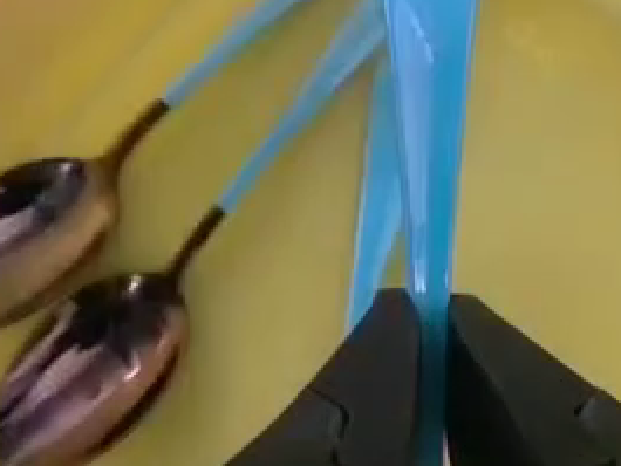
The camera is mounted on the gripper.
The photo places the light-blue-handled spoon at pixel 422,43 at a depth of 10.6 cm.
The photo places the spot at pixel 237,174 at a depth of 19.2 cm.
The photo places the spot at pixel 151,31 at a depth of 19.4 cm.
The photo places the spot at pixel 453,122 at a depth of 10.3 cm.
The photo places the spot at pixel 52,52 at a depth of 17.6 cm.
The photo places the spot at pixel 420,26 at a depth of 10.6 cm.
